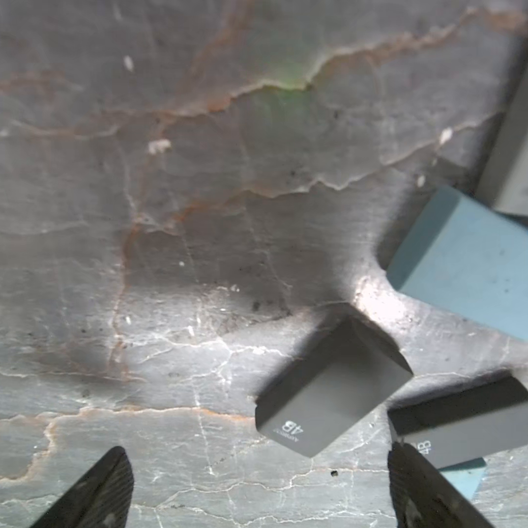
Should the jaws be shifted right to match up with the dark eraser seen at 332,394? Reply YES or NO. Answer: YES
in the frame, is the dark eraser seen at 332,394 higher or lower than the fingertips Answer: higher
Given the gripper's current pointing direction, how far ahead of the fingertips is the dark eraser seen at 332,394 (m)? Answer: 0.009 metres
